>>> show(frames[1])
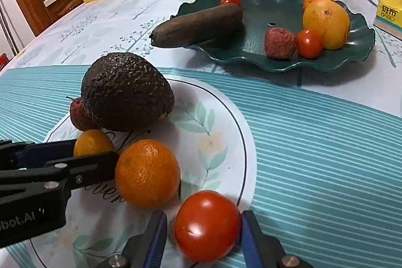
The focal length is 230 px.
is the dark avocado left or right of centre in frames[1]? left
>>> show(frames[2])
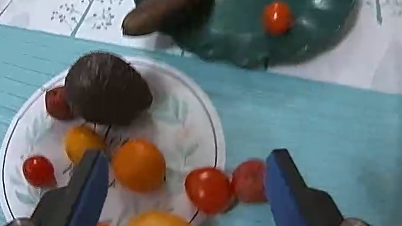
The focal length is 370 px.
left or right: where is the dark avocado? left
